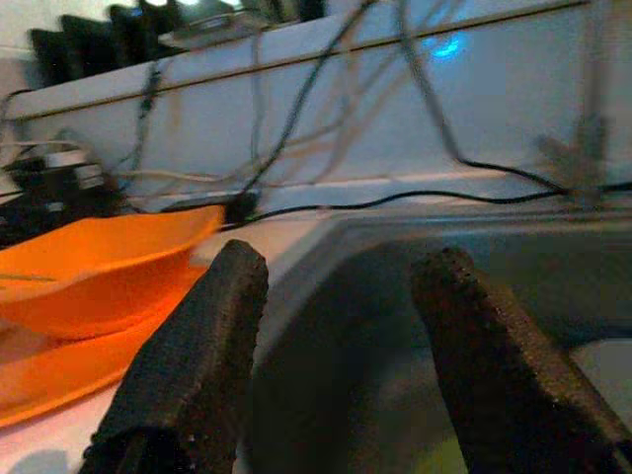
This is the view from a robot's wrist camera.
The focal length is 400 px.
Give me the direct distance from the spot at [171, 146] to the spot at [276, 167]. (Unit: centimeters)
18.4
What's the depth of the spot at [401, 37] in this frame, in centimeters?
44.8
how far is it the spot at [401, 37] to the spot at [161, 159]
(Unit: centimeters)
41.3
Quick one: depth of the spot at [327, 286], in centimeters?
35.9
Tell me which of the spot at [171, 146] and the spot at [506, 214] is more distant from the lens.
spot at [171, 146]
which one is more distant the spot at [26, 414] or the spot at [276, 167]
spot at [276, 167]
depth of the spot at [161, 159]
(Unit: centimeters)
63.8
